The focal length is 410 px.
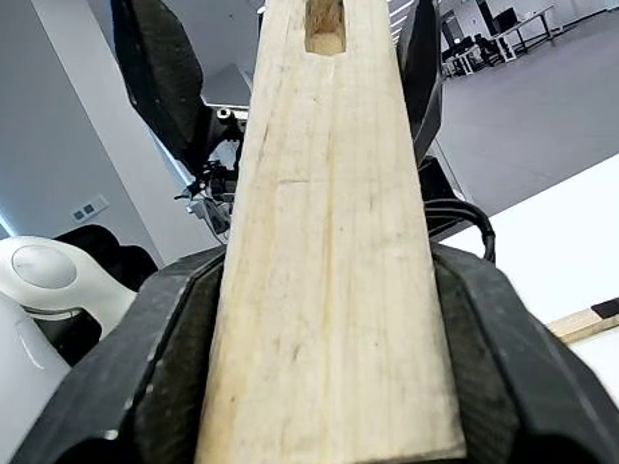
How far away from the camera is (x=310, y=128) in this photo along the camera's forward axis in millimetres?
98

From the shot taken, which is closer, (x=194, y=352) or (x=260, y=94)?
(x=194, y=352)

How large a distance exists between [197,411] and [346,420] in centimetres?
2.4

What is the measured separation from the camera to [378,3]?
0.121 metres

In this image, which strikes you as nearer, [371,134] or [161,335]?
[161,335]

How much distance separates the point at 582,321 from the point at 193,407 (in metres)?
0.402

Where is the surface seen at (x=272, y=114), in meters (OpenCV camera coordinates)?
(-0.009, -0.029, 0.101)

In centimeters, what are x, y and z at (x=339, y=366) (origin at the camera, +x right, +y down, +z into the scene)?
(0.5, 2.3, 6.8)

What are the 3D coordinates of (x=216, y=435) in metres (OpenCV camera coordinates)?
(-0.014, 0.031, 0.064)

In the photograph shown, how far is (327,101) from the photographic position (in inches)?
4.02

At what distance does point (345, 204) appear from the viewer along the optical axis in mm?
85

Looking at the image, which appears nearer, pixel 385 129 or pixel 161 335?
pixel 161 335

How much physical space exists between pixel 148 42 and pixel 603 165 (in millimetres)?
734

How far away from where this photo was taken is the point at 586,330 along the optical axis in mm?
357

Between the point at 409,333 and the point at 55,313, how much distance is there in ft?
0.899

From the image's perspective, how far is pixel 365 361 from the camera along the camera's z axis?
2.69 inches

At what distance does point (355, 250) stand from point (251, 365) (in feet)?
0.093

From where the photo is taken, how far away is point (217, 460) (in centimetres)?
6.3

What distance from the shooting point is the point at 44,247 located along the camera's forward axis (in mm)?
293

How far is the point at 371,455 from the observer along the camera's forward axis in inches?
2.42

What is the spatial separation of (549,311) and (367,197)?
42.2 cm
